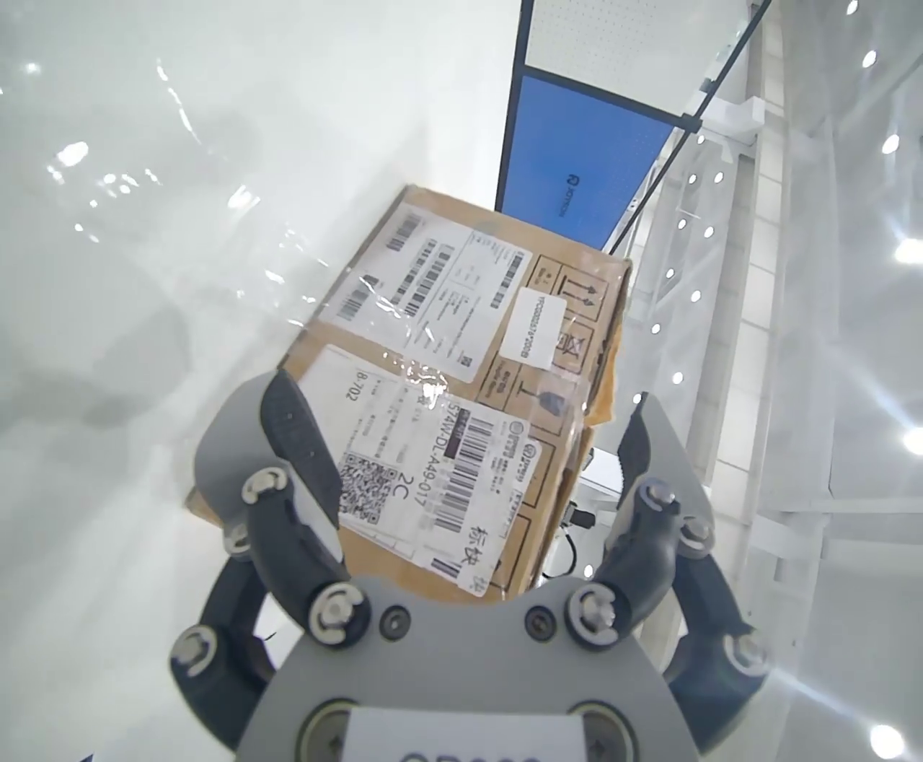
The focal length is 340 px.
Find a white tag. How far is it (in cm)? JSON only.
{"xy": [463, 740], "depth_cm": 4.5}
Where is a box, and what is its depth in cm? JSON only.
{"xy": [558, 470], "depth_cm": 17.4}
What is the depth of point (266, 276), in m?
0.151
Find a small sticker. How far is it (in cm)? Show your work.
Pixel: (531, 325)
Endpoints: (509, 321), (558, 336)
Span in the image = √((558 − 509)² + (336 − 321)²) = 51 px
Physical span ≈ 3.0 cm
Distance = focal length × physical span / span in the image = 340 × 3.0 / 51 = 20.0 cm
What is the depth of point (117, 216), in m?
0.088
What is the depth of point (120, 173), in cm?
8.4
